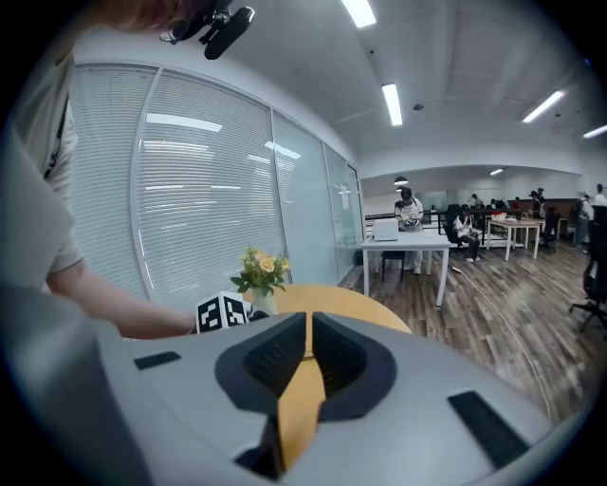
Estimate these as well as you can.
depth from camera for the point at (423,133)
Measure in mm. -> 2568
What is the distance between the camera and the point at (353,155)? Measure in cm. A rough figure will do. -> 338
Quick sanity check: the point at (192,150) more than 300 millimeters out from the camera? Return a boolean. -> true
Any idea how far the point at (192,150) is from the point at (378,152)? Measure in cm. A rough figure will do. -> 429
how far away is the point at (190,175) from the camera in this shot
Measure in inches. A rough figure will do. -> 27
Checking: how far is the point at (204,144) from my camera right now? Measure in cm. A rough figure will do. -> 72
